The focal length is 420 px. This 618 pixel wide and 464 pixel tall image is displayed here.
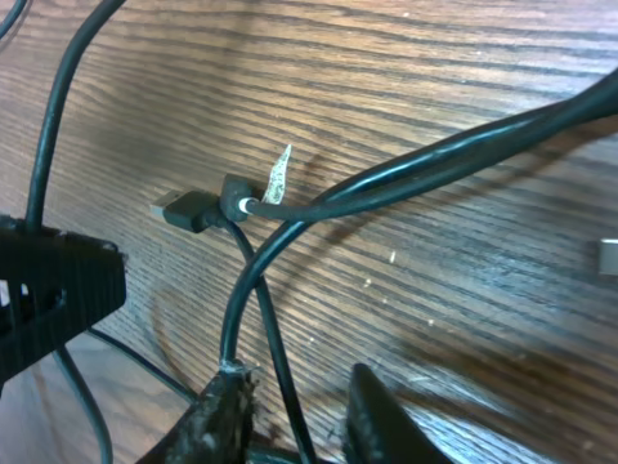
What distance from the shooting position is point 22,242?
92 millimetres

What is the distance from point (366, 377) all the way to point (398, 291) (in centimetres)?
3.6

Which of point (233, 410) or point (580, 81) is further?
point (580, 81)

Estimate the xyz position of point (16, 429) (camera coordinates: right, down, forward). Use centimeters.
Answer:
(-17.7, 11.9, 24.9)

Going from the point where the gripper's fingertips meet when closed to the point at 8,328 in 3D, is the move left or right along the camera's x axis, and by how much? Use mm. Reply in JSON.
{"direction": "left", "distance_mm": 67}

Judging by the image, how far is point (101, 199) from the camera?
19.4 cm

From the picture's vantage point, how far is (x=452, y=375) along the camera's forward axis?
4.24 inches

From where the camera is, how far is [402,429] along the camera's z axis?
2.54 inches

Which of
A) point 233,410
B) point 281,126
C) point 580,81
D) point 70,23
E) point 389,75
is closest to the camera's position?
point 233,410

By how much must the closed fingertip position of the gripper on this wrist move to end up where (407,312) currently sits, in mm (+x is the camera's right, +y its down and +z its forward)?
(28, -12, 19)

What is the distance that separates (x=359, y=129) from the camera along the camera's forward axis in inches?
4.75

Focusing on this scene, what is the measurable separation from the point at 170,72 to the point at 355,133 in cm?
8.9

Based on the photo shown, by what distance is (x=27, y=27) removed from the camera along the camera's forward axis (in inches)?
9.18

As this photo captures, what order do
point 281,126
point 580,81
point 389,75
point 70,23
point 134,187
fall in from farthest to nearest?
point 70,23
point 134,187
point 281,126
point 389,75
point 580,81

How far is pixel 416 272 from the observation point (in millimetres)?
112

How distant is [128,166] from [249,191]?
0.076m

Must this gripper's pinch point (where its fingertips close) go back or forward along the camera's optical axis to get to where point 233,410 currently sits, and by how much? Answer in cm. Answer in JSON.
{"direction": "back", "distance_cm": 2.4}

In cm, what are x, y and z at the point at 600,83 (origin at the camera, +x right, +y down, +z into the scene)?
(6.0, -3.0, 8.5)

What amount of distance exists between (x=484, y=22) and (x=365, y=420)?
0.095m

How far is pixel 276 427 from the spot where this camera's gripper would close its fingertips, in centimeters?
5.5

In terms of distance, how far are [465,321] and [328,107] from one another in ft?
0.236

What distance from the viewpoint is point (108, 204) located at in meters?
0.191

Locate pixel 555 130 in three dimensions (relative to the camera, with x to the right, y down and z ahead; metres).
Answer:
(0.051, -0.021, 0.086)

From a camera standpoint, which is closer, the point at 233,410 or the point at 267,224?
the point at 233,410

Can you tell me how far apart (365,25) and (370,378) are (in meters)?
0.095

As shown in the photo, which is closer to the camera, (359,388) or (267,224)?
(359,388)

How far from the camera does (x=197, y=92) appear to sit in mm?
157
